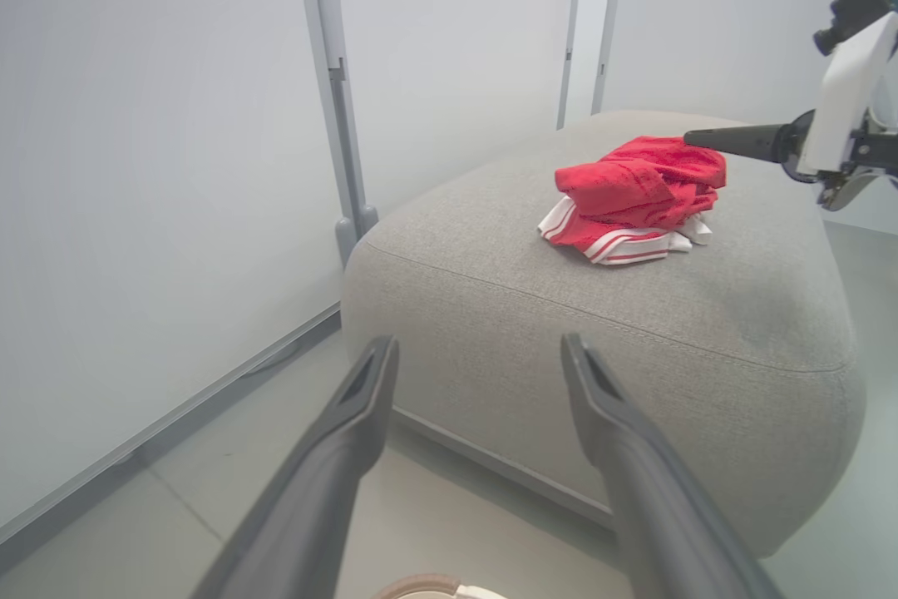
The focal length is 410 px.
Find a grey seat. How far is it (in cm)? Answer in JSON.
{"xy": [717, 327], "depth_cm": 33.9}
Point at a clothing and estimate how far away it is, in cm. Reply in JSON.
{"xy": [639, 192], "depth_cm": 36.1}
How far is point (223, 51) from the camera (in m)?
0.513
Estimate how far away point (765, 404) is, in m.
0.316
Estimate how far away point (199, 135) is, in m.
0.519
